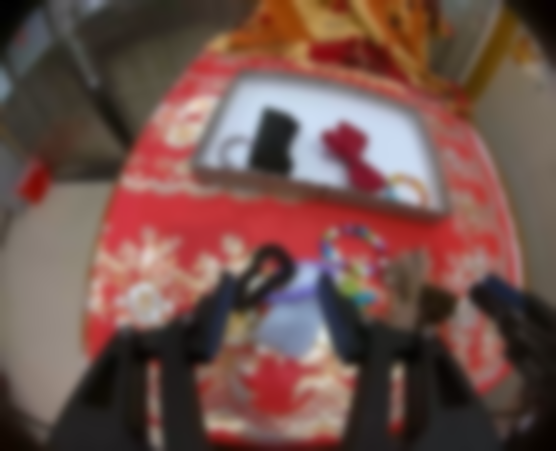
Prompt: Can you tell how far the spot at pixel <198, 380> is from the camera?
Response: It's about 166 millimetres away.

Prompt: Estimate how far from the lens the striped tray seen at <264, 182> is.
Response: I'd say 222 millimetres.

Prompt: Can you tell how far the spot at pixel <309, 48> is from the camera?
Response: Looks like 358 millimetres.

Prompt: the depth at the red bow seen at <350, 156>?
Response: 242 millimetres.

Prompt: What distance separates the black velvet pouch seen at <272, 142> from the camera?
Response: Roughly 221 millimetres from the viewpoint.

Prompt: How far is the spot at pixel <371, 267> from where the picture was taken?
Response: 208 millimetres, roughly.

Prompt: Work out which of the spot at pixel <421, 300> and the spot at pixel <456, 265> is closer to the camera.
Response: That's the spot at pixel <421, 300>.

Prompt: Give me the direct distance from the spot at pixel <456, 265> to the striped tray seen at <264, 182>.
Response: That's roughly 288 millimetres.

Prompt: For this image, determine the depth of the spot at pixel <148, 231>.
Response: Maybe 220 millimetres.

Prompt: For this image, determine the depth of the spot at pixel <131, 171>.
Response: The camera is 238 millimetres from the spot at pixel <131, 171>.

